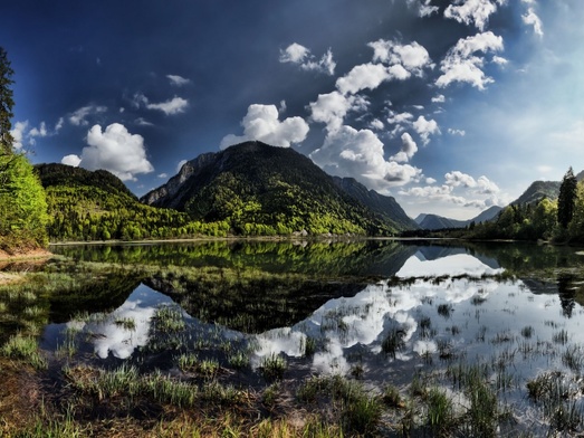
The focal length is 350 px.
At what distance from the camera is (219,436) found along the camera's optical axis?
29.6ft

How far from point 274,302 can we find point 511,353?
1779 cm

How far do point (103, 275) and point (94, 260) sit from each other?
26.2 m

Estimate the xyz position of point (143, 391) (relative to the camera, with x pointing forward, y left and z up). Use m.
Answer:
(11.84, 4.75, -5.59)

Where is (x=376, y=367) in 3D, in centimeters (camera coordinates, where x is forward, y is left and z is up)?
(1396, -345, -596)

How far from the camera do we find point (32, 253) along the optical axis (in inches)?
2998

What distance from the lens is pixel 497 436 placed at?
330 inches

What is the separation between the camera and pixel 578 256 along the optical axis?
2468 inches

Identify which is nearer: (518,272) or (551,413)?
(551,413)

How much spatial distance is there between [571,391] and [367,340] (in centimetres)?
893

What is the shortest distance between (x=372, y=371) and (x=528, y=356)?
6.92m

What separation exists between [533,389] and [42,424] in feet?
46.3

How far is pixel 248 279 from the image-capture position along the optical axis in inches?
1664

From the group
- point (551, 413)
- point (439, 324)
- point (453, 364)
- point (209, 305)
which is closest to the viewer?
point (551, 413)

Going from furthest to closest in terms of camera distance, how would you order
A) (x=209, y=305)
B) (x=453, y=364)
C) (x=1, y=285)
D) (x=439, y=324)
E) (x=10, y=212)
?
1. (x=10, y=212)
2. (x=1, y=285)
3. (x=209, y=305)
4. (x=439, y=324)
5. (x=453, y=364)

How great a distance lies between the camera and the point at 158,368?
47.2 feet

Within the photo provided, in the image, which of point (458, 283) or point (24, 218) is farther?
point (24, 218)

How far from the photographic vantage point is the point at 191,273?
49.6 metres

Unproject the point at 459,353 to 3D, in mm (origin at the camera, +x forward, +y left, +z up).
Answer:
(15109, -7465, -5978)

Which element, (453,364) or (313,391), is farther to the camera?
(453,364)

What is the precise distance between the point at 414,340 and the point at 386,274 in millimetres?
31717

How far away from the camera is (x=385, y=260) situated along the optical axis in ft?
237

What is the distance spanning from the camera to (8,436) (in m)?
8.75
